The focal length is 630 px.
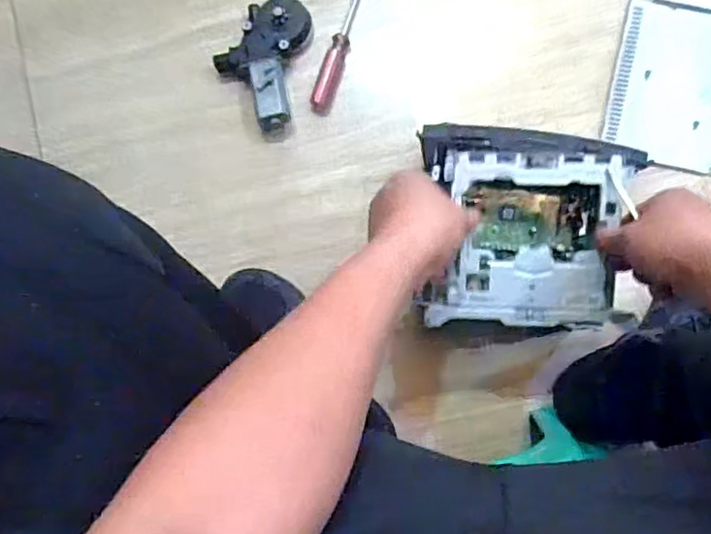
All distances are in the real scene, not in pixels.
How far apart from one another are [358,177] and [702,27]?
1.360 feet

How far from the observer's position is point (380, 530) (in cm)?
34.4

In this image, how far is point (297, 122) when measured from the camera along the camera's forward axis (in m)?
0.731

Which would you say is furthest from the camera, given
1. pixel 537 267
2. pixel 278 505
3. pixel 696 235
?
pixel 537 267

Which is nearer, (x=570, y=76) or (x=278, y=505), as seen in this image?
(x=278, y=505)

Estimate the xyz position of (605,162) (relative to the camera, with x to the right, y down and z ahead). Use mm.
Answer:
(201, -83, 500)

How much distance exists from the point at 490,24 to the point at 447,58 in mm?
63

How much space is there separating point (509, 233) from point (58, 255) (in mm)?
474

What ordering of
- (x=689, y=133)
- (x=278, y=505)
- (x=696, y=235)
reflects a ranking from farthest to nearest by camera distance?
1. (x=689, y=133)
2. (x=696, y=235)
3. (x=278, y=505)

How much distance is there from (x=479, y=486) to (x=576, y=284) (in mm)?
220

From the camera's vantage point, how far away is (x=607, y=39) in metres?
0.703

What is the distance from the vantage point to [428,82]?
0.741 meters

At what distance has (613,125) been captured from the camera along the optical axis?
2.270 ft

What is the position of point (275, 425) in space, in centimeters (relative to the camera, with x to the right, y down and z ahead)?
(-3.7, 7.4, 29.0)

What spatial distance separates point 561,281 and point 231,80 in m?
0.446

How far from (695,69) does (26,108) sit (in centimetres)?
81.4

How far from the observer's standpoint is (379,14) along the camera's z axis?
73.9 cm

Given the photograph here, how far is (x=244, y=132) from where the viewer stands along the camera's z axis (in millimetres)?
742

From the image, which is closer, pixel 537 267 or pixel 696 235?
pixel 696 235

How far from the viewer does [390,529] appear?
1.132 ft

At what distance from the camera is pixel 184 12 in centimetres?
75.2

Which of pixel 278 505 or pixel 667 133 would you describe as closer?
pixel 278 505

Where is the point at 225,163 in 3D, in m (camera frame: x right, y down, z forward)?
(-0.152, -0.120, 0.746)
